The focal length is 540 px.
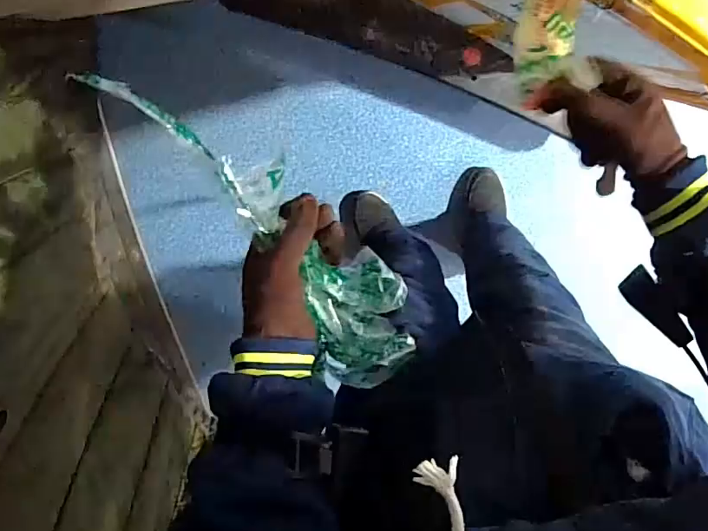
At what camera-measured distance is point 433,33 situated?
885 millimetres

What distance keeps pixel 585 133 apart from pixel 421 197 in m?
0.860

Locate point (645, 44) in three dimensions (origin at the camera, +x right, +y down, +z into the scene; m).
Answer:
(0.234, -0.193, 0.371)

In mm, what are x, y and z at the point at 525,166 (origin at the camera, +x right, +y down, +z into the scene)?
(390, -237, 1180)

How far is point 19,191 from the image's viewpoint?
0.786 m

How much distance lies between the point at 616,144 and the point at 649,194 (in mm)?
45

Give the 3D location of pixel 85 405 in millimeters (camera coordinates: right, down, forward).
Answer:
(-486, 232, 843)

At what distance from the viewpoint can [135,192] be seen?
1.146 metres

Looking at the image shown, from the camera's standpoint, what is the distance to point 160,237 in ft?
3.908

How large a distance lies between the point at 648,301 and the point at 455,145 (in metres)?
0.851

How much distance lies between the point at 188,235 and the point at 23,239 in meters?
0.437

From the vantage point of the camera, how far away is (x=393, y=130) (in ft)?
3.739

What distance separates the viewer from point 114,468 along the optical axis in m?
0.831

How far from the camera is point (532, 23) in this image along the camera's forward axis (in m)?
0.353

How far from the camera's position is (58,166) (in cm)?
95.0

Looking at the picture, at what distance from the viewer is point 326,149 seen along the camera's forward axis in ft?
3.752
